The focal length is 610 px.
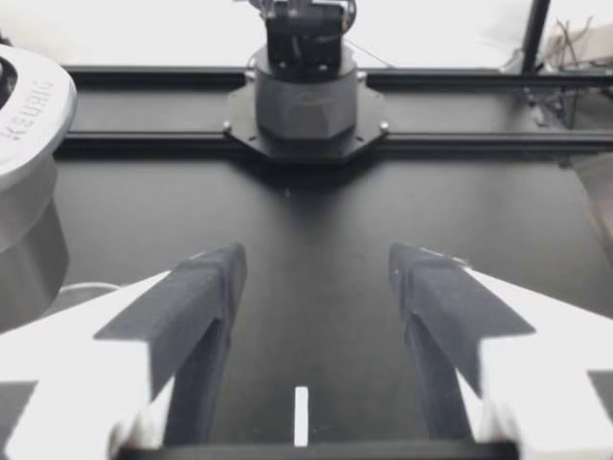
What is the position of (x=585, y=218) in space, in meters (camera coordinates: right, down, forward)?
(0.275, -0.010, 0.645)

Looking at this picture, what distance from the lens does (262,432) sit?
0.455m

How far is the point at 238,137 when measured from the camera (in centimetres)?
70.2

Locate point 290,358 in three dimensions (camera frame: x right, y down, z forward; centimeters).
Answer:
(-2.9, 10.9, 50.5)

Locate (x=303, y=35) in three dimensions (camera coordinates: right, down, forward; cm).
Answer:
(-2.4, -20.4, 65.3)

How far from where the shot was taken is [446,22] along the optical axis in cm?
90.8

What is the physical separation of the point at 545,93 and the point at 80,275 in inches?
25.93

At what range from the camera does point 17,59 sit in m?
0.280

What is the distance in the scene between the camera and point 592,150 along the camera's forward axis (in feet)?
2.451

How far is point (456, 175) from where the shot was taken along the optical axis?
0.694 metres

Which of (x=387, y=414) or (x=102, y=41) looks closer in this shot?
(x=387, y=414)

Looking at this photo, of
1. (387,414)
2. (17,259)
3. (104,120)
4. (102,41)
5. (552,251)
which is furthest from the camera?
(102,41)

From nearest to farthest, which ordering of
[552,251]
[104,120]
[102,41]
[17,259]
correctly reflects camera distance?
[17,259] → [552,251] → [104,120] → [102,41]

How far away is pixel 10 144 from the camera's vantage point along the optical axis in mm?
239

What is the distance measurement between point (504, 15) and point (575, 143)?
25.5cm

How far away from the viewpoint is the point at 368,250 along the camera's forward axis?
0.600 meters

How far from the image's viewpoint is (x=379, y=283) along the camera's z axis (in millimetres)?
569

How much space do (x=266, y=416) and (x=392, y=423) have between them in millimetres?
95

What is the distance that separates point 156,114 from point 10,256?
52.4cm

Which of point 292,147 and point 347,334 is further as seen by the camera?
point 292,147

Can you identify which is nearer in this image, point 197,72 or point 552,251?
point 552,251

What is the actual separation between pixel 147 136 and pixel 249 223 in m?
0.184

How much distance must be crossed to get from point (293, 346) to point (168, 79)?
0.468 m
